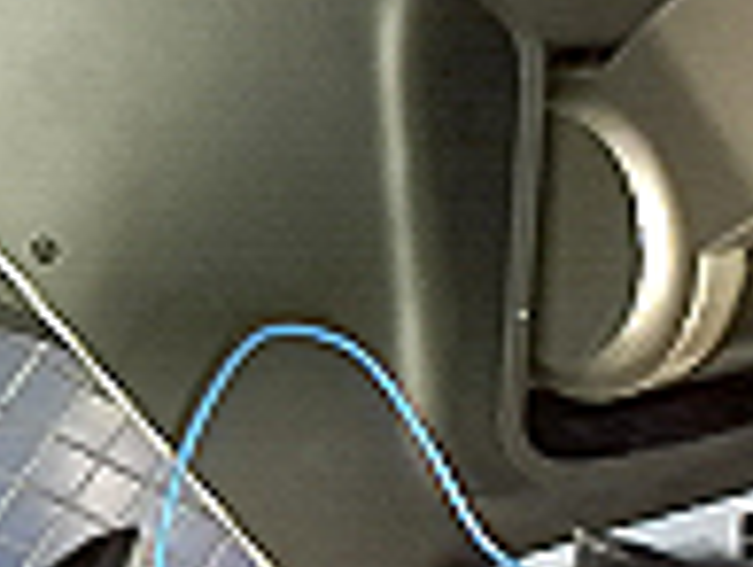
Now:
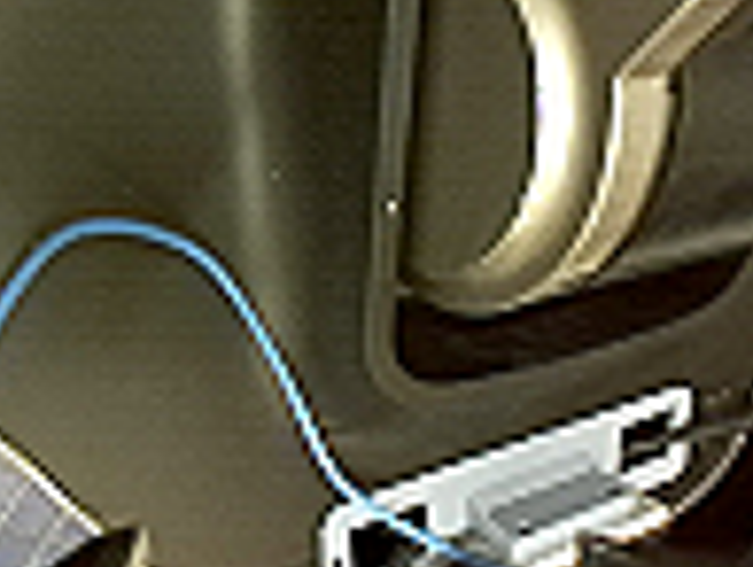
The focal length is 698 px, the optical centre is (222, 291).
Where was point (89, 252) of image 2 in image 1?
[277, 349]
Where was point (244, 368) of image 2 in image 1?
[395, 442]
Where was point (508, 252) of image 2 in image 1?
[620, 350]
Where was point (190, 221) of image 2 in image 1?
[353, 327]
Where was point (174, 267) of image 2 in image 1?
[340, 363]
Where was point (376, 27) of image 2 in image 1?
[507, 176]
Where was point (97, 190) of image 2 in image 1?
[286, 298]
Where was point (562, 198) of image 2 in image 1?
[667, 308]
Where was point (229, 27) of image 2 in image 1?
[387, 175]
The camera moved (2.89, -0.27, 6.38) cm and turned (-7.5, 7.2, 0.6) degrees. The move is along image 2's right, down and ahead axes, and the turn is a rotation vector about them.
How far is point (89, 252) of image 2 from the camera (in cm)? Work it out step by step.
In image 1: (277, 349)
Lens distortion: small
Corrected for the turn = (277, 349) rotated by (7.5, -7.2, -0.6) degrees = (189, 257)
Parallax in x = 189 - 89 = 100 px
Pixels from centre = 189 - 222 = -33 px
Depth = (focal length * move right - pixels from centre * move ahead) / parallax = (698 * 2.89 - (-33) * 6.38) / 100 = (2017.22 - (-210.54)) / 100 = 2227.76 / 100 = 22.3 cm
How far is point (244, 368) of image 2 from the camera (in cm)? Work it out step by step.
In image 1: (395, 442)
Lens distortion: small
Corrected for the turn = (395, 442) rotated by (7.5, -7.2, -0.6) degrees = (303, 345)
Parallax in x = 303 - 244 = 59 px
Pixels from centre = 303 - 222 = 81 px
Depth = (focal length * move right - pixels from centre * move ahead) / parallax = (698 * 2.89 - 81 * 6.38) / 59 = (2017.22 - 516.78) / 59 = 1500.44 / 59 = 25.4 cm
